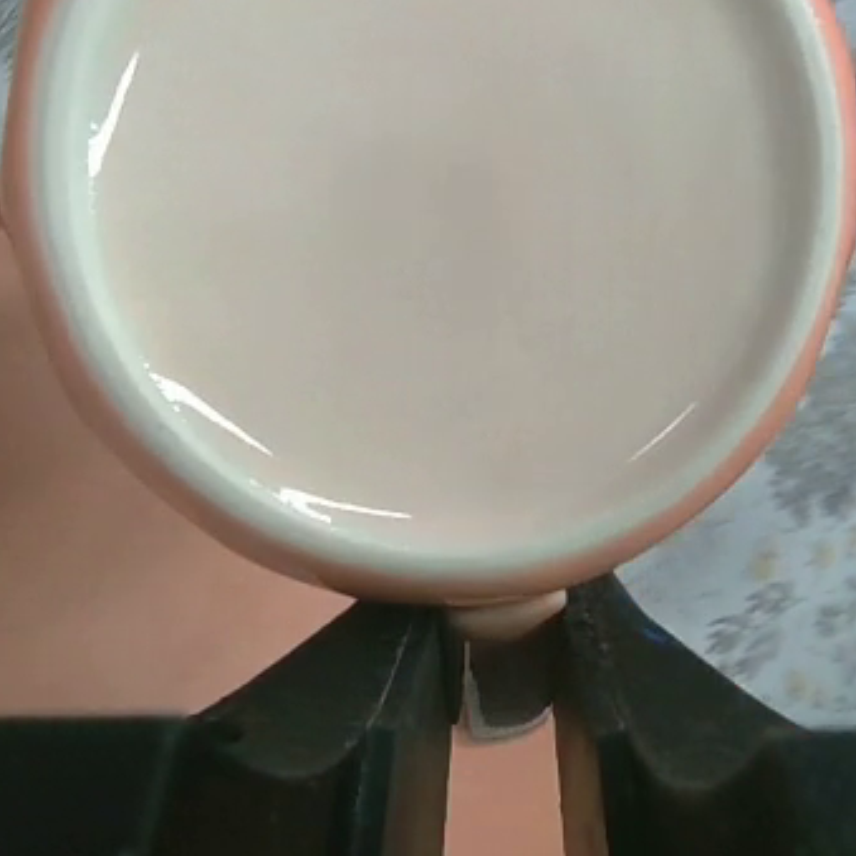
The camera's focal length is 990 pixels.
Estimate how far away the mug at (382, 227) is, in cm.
8.9
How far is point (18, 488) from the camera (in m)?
0.274
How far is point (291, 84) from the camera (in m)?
0.083
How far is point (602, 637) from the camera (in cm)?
9.7
